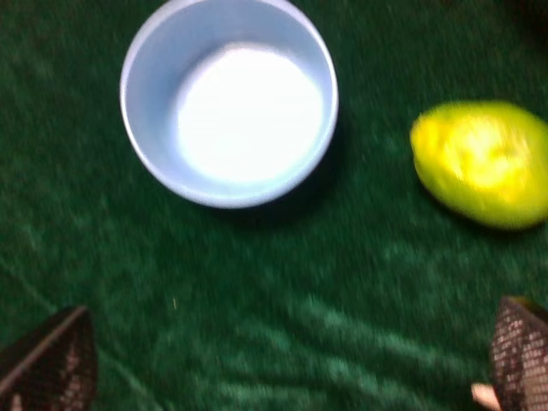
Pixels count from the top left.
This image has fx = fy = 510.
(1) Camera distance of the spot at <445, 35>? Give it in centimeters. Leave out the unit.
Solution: 31
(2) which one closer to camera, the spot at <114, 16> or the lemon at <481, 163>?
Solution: lemon at <481, 163>
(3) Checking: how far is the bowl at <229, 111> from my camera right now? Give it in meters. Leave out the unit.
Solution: 0.32
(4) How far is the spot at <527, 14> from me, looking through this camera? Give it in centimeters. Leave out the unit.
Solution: 30
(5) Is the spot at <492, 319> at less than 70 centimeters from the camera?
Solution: yes
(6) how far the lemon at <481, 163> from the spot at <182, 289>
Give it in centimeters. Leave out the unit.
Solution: 20
